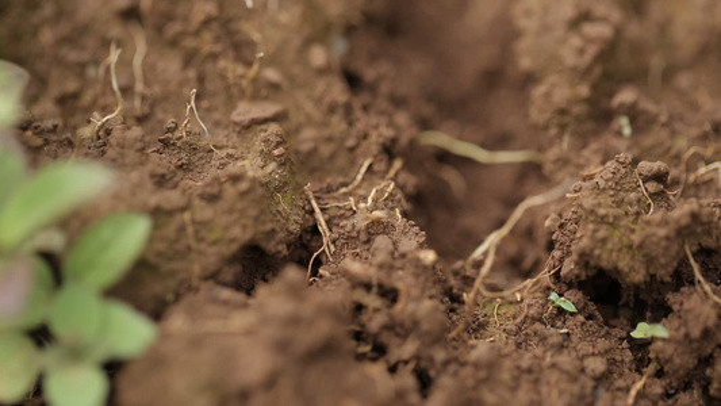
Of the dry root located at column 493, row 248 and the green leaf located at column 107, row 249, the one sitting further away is the dry root.
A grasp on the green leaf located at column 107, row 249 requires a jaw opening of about 0.6 in.
